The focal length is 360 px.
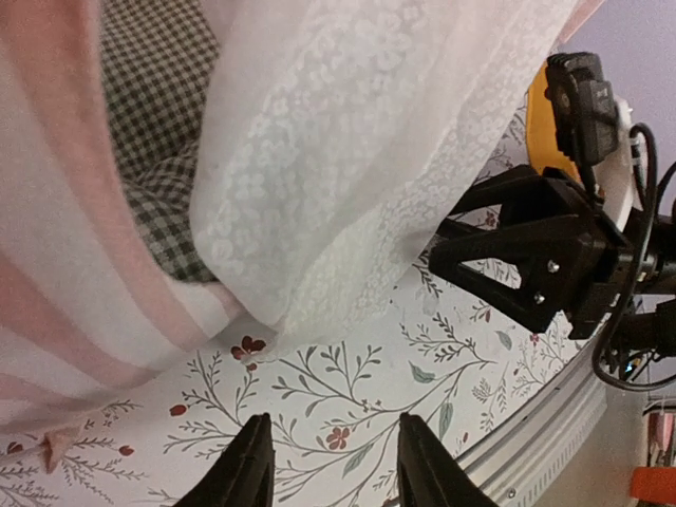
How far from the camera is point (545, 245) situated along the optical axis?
153mm

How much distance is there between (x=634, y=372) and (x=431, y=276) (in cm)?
56.2

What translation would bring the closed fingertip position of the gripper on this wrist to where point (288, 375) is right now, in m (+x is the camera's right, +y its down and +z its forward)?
(-0.026, 0.020, 0.101)

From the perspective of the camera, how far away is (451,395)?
0.824 feet

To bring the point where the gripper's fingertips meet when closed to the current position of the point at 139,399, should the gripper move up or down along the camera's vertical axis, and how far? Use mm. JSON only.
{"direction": "down", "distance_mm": 24}

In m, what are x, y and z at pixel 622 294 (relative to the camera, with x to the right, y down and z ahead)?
(0.154, 0.024, 0.150)

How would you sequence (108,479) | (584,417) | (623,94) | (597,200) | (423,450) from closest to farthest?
(423,450) → (108,479) → (597,200) → (584,417) → (623,94)

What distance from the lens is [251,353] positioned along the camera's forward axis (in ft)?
0.613

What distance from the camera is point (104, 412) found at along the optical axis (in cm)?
14.1

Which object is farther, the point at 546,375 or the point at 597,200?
the point at 546,375

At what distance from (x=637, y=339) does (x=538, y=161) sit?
35.6 cm

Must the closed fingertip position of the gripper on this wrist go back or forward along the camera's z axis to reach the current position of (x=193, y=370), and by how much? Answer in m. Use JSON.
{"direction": "forward", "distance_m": 0.076}

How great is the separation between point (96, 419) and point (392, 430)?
181mm

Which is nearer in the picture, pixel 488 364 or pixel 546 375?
pixel 488 364

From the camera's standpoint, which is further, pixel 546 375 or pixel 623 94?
pixel 623 94

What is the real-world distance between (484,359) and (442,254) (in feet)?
0.508

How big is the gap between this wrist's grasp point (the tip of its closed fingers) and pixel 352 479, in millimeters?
142

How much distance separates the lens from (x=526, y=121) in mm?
409

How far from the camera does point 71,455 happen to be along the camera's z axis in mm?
126

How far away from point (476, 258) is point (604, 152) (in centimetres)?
8.5

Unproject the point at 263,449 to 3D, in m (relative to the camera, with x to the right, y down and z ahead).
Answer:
(-0.019, 0.053, 0.084)

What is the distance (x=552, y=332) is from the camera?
0.344 metres

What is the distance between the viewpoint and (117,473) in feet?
0.444

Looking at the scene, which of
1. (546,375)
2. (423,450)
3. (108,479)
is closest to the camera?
(423,450)

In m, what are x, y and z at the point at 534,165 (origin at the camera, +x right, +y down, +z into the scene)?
(0.245, -0.102, 0.387)

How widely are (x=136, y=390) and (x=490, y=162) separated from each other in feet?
1.163

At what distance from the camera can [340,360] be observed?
212mm
